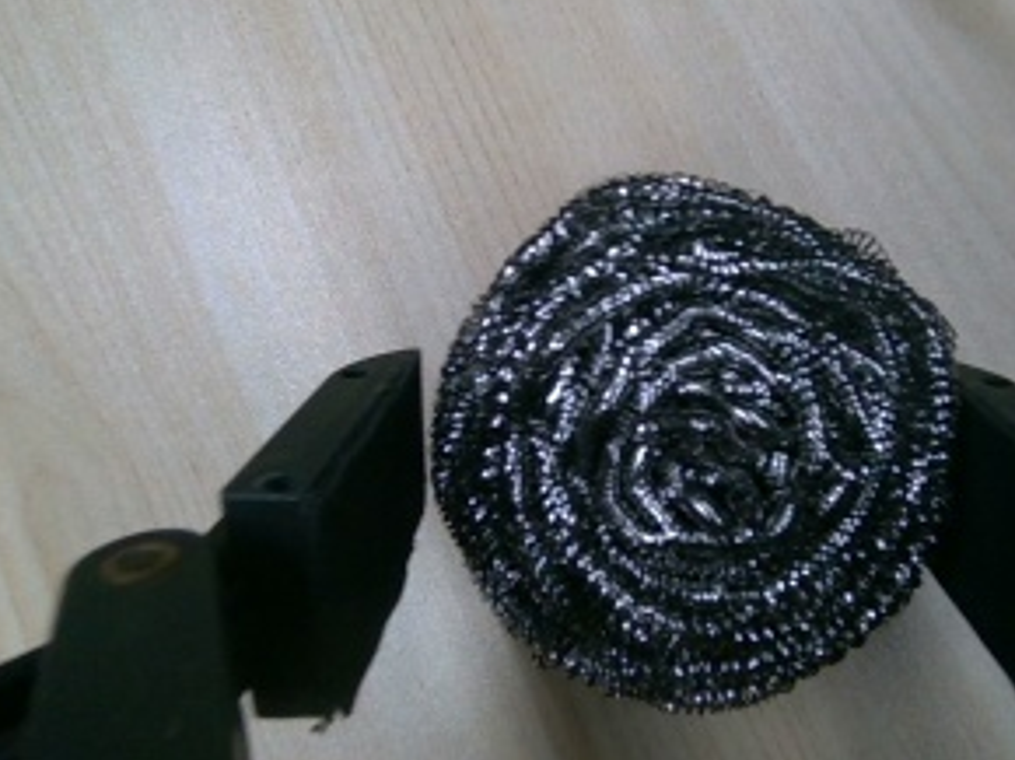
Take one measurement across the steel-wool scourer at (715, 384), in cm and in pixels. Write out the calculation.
True span: about 4.8 cm
Edges: (598, 688), (784, 208)
Span in pixels = sqrt((784 - 598)^2 + (688 - 208)^2) = 515 px
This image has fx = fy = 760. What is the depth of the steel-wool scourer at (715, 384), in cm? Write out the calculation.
Distance = focal length * true span / span in pixels = 760 * 4.8 / 515 = 7.1 cm
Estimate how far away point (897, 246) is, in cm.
11.4
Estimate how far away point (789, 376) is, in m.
0.067
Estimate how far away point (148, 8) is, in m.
0.123
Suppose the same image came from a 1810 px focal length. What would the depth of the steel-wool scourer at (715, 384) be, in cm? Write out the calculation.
Distance = focal length * true span / span in pixels = 1810 * 4.8 / 515 = 16.9 cm
